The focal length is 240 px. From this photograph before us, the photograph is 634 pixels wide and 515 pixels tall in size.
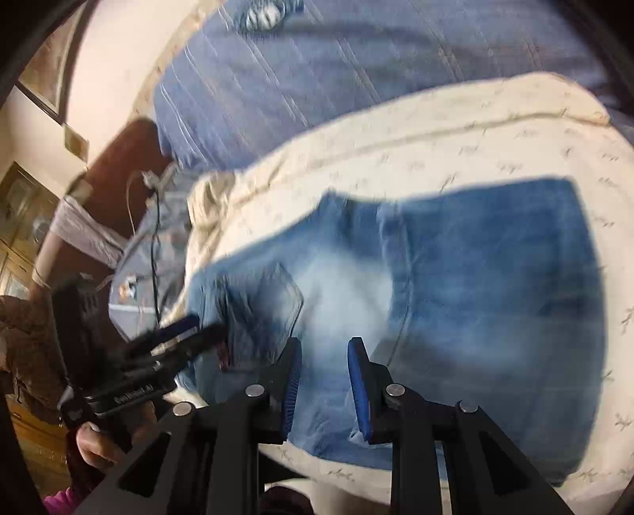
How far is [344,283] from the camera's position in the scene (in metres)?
0.20

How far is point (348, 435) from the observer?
0.482 feet

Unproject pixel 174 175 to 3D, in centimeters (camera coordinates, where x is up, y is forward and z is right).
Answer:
(32.5, 61.7, -46.0)

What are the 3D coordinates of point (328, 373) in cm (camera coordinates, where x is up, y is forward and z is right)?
(-7.4, 18.1, 0.5)

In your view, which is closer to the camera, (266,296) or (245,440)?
(245,440)

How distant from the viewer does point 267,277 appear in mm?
248

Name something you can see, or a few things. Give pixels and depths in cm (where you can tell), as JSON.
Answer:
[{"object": "brown headboard", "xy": [119, 166]}, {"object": "jeans", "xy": [455, 301], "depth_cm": 15.1}]

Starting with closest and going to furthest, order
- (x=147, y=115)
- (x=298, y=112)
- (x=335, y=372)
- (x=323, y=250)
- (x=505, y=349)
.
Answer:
1. (x=505, y=349)
2. (x=335, y=372)
3. (x=323, y=250)
4. (x=298, y=112)
5. (x=147, y=115)

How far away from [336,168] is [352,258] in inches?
7.33

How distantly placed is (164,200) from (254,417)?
72.3 centimetres

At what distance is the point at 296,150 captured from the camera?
1.398ft

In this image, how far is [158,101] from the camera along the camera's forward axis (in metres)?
0.47

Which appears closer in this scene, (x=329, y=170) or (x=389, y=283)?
(x=389, y=283)

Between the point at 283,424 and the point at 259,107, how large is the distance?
54.5 cm

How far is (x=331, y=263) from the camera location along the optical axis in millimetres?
212

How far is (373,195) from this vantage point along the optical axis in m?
0.25

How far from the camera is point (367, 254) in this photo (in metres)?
0.20

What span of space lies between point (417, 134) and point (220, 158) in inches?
19.66
